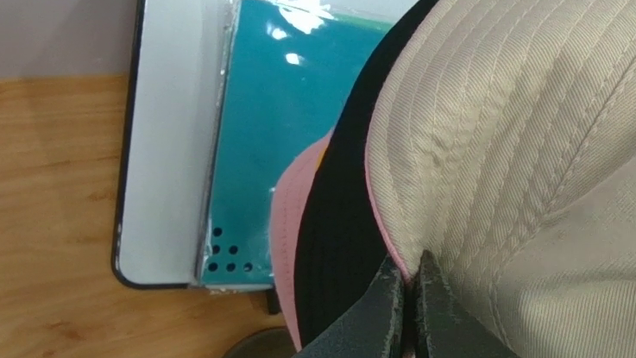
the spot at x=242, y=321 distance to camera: 21.2 inches
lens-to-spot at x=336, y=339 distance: 3.5 inches
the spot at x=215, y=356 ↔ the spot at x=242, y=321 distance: 1.6 inches
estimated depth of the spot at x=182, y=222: 19.3 inches
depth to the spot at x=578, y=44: 5.0 inches
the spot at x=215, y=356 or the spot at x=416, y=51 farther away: the spot at x=215, y=356
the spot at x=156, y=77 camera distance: 18.4 inches
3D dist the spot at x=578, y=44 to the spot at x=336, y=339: 3.6 inches
